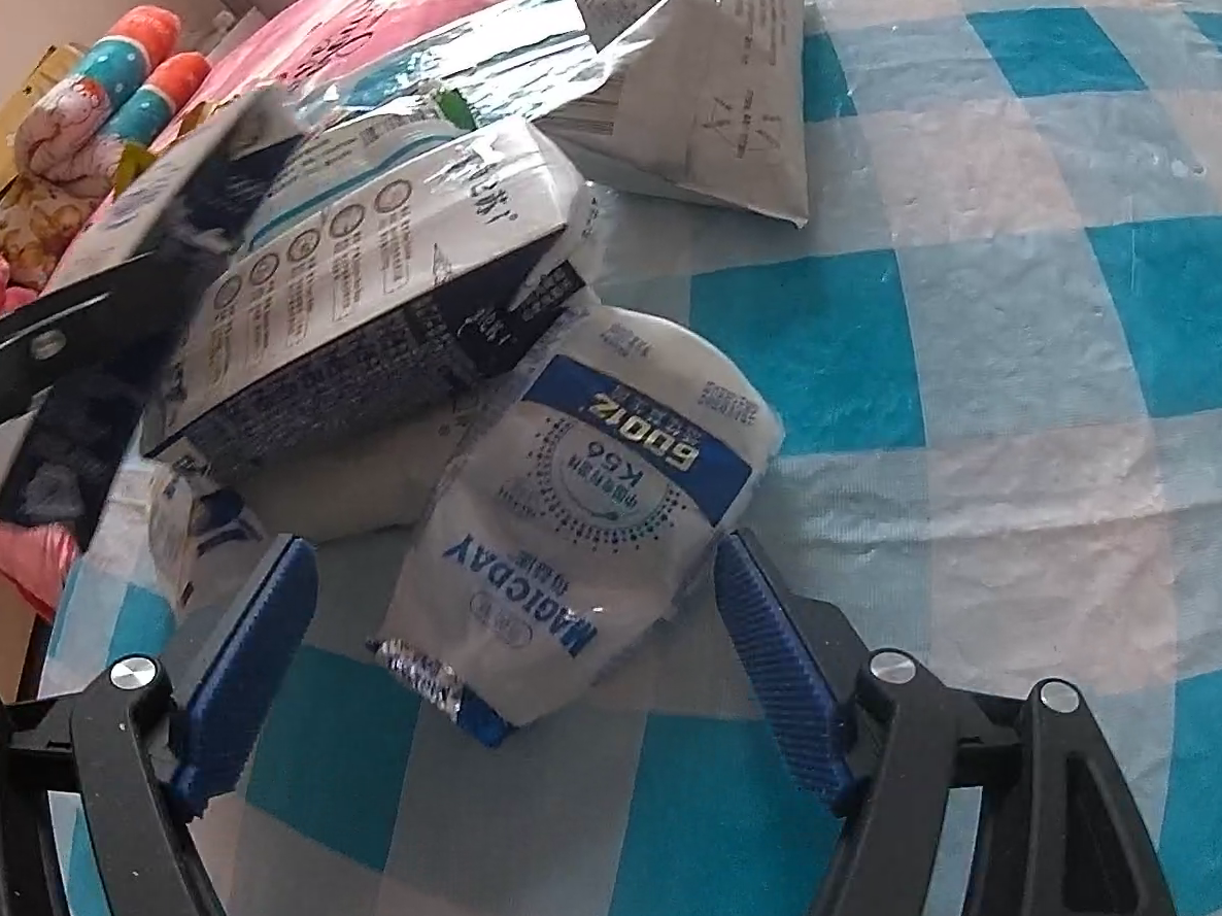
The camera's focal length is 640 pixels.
### I need the width of the white packet located at [629, 445].
52 mm

